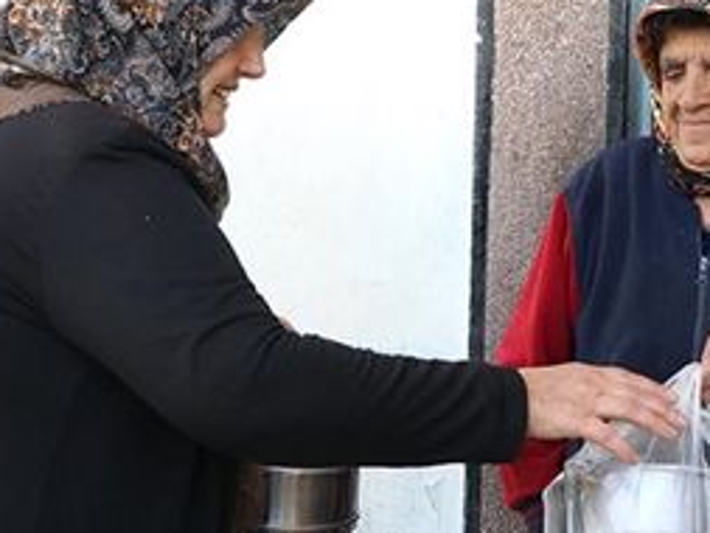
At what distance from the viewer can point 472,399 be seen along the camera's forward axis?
5.45 feet

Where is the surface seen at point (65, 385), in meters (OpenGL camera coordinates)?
(-0.30, -0.12, -1.67)

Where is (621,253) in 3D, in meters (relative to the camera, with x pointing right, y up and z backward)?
(0.36, 0.02, -2.17)

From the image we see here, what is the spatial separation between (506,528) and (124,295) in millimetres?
1255

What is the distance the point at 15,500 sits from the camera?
168 cm

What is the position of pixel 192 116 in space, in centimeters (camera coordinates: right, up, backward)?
(-17, 16, -173)

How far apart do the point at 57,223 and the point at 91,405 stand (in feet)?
0.69

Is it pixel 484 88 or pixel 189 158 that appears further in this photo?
pixel 484 88

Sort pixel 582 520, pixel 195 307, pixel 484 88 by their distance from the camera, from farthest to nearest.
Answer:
pixel 484 88 > pixel 582 520 > pixel 195 307

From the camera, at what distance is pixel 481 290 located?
2.64 m

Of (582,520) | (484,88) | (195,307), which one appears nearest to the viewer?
(195,307)

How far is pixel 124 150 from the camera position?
5.29 feet

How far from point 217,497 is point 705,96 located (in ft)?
2.72

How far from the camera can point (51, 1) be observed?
1679 mm

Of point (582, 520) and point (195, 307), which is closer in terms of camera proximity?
point (195, 307)

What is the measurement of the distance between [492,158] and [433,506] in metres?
0.60

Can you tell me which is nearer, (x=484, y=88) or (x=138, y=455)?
(x=138, y=455)

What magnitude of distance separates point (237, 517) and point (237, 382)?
0.41 metres

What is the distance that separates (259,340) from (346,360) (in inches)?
3.8

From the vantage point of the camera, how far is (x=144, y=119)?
1.68 metres

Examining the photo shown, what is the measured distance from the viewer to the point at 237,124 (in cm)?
277

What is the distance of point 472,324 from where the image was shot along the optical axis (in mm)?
2653

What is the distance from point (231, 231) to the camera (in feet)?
9.20
